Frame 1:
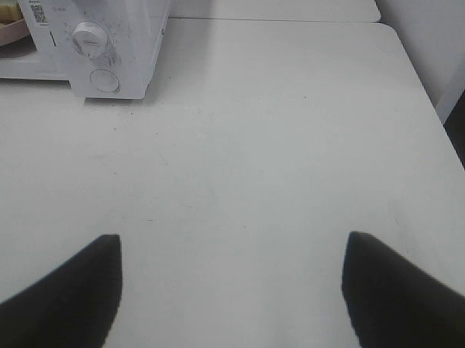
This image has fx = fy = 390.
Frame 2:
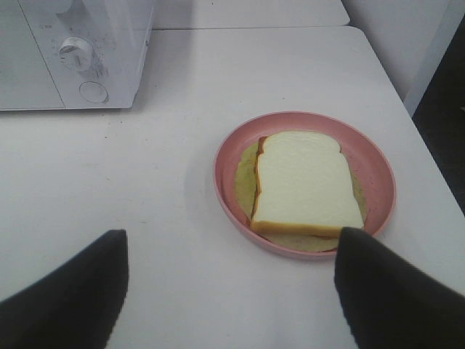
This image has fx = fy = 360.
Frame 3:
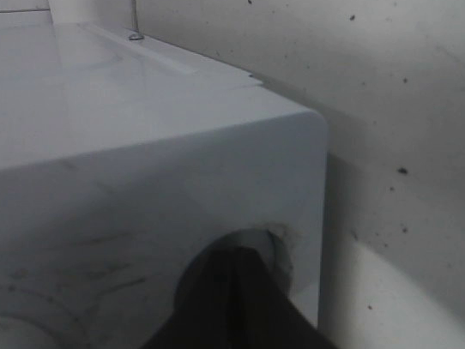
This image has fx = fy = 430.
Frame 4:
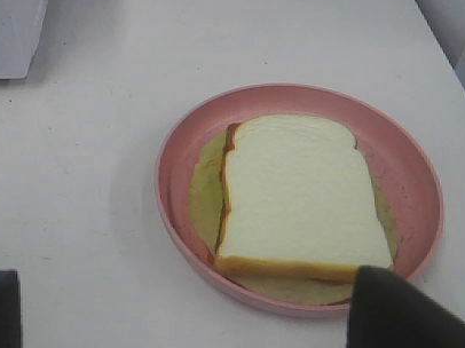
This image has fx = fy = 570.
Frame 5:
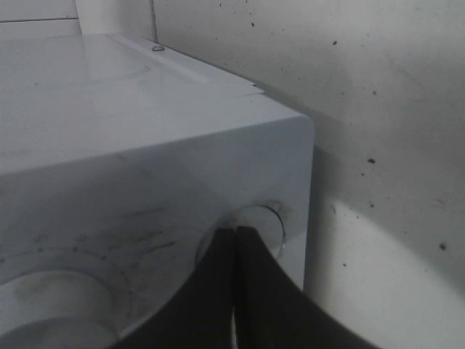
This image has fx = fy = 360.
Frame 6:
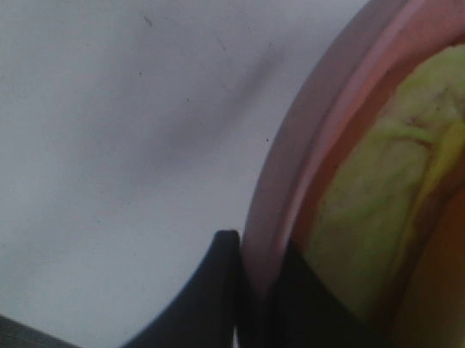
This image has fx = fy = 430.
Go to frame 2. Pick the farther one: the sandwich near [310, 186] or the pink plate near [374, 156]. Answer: The pink plate
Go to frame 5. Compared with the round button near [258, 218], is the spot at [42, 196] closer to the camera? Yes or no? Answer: Yes
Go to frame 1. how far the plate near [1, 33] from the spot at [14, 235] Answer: Approx. 26.1 centimeters
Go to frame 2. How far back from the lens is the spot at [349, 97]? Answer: Approx. 56.0 centimeters
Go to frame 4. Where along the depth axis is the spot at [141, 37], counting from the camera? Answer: Approx. 57.7 centimeters
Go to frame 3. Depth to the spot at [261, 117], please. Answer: Approx. 10.5 centimeters
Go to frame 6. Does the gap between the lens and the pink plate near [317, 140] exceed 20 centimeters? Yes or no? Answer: No
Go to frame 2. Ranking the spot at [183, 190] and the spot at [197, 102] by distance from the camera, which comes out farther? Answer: The spot at [197, 102]
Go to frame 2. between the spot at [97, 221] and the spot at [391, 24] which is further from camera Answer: The spot at [391, 24]
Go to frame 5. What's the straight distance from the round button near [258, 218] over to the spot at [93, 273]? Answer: Approx. 5.5 centimeters
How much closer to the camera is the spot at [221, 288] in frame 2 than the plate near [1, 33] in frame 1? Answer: 12.1 centimeters
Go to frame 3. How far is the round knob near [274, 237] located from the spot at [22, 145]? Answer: Approx. 6.6 centimeters
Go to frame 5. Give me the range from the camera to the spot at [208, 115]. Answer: Approx. 12.1 centimeters
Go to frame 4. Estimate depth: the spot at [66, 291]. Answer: Approx. 38.7 centimeters
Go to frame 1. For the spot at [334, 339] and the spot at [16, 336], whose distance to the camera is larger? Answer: The spot at [334, 339]
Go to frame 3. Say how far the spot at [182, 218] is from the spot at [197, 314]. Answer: Approx. 2.4 centimeters
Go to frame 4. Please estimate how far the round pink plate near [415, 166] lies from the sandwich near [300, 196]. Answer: Approx. 11.5 centimeters
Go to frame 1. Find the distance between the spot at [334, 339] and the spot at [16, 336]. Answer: Approx. 31.4 centimeters
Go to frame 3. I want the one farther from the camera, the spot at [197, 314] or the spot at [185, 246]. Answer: The spot at [185, 246]
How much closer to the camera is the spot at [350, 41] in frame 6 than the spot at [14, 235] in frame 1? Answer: 31.2 centimeters
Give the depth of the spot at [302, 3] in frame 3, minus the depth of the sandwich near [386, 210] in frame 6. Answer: 2.7 centimeters
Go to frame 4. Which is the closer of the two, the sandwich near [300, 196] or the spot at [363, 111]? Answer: The sandwich near [300, 196]
